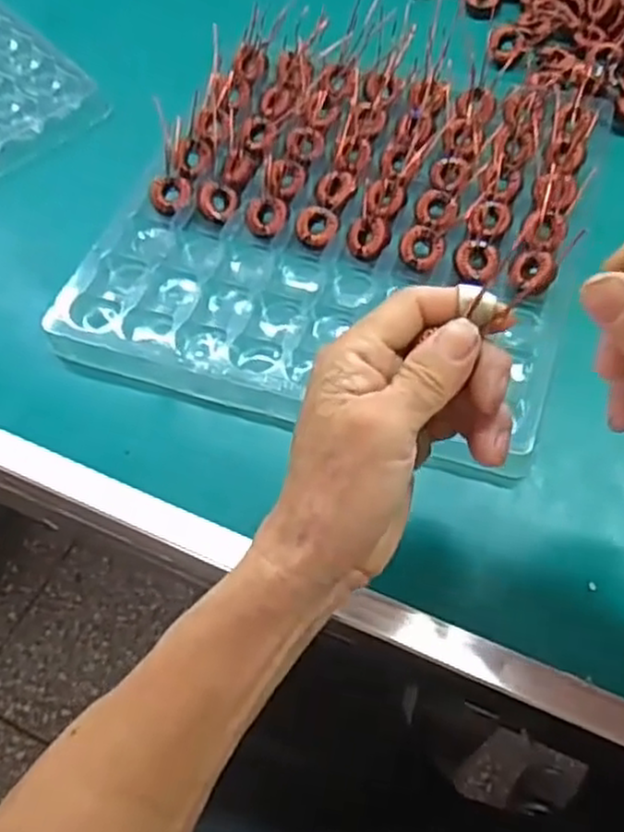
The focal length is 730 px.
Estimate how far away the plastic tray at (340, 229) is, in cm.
47.1
